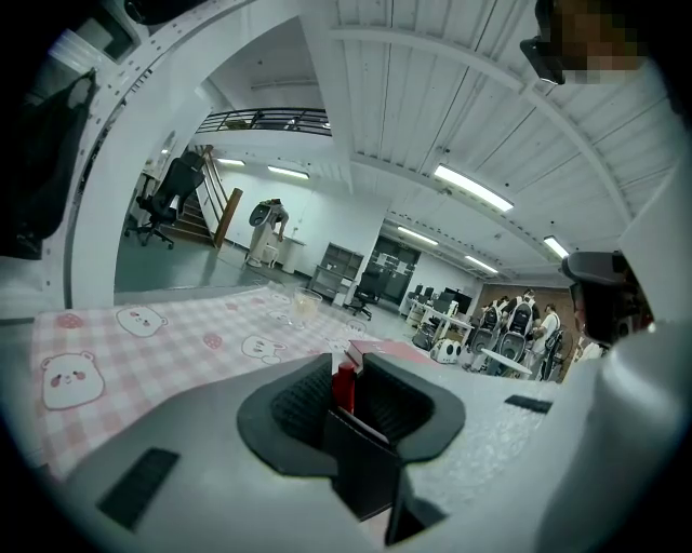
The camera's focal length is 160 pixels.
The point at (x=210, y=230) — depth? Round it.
116 inches.

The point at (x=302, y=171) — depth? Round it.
148 inches.

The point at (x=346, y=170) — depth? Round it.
116 inches.

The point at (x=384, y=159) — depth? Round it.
100 inches.

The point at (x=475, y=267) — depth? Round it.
167 inches.

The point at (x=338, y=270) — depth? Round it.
150 inches.

